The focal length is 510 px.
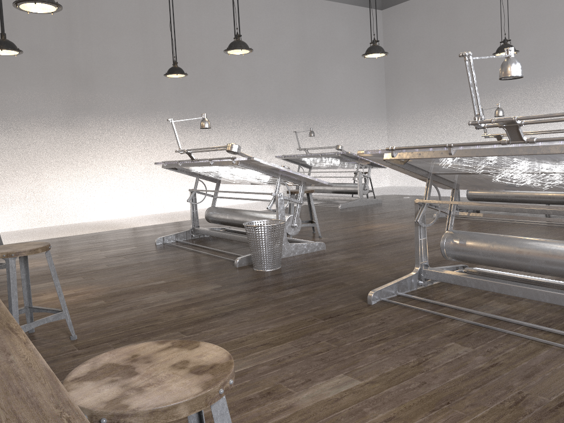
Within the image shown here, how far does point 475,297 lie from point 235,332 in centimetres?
144

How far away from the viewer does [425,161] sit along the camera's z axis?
115 inches

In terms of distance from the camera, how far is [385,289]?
123 inches

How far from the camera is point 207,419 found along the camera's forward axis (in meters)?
1.82

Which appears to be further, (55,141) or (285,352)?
(55,141)

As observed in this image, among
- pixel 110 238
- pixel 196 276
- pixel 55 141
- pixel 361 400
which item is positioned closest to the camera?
pixel 361 400

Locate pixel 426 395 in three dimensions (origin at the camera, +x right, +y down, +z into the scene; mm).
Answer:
(529, 673, 1891)

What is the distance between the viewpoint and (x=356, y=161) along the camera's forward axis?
8.41 m

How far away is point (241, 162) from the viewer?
4278 millimetres

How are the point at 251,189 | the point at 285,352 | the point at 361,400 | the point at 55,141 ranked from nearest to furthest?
the point at 361,400 → the point at 285,352 → the point at 55,141 → the point at 251,189

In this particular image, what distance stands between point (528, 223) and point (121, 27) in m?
7.02

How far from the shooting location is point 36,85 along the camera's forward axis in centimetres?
781

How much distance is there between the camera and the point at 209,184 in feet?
31.8

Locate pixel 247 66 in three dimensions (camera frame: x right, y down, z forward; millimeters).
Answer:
(-690, -2925, 10037)

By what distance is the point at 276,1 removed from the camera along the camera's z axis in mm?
10361

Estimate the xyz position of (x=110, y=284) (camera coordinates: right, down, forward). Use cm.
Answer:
(-130, 56, 388)

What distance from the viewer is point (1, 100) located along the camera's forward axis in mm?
7535

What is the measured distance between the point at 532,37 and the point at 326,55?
4192 millimetres

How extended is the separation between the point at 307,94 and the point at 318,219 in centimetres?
476

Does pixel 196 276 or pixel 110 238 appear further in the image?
pixel 110 238

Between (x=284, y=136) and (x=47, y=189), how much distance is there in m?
4.77

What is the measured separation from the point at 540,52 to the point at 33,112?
8960 millimetres

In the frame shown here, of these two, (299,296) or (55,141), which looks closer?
(299,296)
